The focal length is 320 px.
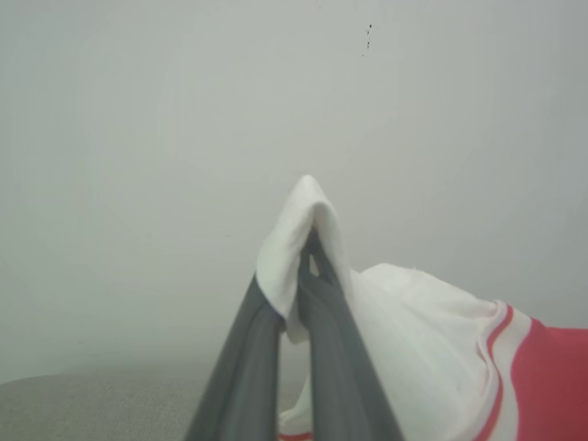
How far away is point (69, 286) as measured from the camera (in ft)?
1.851

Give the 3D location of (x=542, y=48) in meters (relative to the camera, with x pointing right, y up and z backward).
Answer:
(0.429, 0.298, -0.497)

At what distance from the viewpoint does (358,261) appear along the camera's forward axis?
56.9 centimetres

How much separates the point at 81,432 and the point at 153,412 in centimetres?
7.3

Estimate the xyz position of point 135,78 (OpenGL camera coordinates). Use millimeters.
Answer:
(-249, 223, -491)

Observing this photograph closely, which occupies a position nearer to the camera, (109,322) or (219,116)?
(219,116)

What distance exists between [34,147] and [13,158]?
0.042m

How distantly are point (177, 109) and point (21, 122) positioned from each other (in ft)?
0.825

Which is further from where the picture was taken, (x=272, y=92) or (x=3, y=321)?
(x=3, y=321)

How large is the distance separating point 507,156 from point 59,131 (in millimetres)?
760

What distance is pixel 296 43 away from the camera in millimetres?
487

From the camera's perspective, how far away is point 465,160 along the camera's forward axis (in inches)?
21.11

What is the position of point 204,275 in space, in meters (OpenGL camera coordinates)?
(-0.159, -0.097, -0.566)

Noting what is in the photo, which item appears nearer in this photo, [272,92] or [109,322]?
[272,92]

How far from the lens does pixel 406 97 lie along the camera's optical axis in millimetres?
510

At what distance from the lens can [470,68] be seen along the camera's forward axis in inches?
19.78

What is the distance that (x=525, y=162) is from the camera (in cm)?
54.1

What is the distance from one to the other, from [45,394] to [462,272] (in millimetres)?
674

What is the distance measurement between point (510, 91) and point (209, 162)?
530 millimetres

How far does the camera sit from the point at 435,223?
1.834ft

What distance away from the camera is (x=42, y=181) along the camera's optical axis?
20.49 inches
